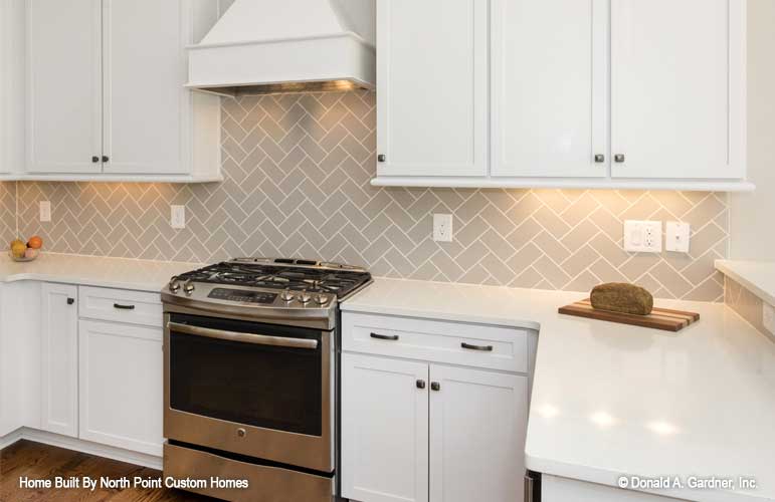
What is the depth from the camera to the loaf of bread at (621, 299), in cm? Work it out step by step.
Edges: (589, 293), (653, 301)
Real span across the view ≈ 22.5 cm
Apparent span = sqrt((653 - 589)^2 + (301 - 293)^2) = 64 px
Focal length ≈ 580 px
Depth = focal length * real span / apparent span = 580 * 22.5 / 64 = 203.9 cm
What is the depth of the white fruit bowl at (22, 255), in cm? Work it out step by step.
Edges: (10, 256), (39, 252)
Real span across the view ≈ 16.5 cm
Apparent span = sqrt((39 - 10)^2 + (256 - 252)^2) = 29 px
Depth = focal length * real span / apparent span = 580 * 16.5 / 29 = 330.0 cm
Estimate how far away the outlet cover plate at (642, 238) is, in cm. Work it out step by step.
Edges: (623, 236), (662, 236)
Real span across the view ≈ 16.1 cm
Apparent span = 662 - 623 = 39 px
Depth = focal length * real span / apparent span = 580 * 16.1 / 39 = 239.4 cm
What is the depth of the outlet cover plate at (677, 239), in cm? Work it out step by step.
Edges: (677, 221), (677, 252)
Real span across the view ≈ 12.7 cm
Apparent span = 252 - 221 = 31 px
Depth = focal length * real span / apparent span = 580 * 12.7 / 31 = 237.6 cm
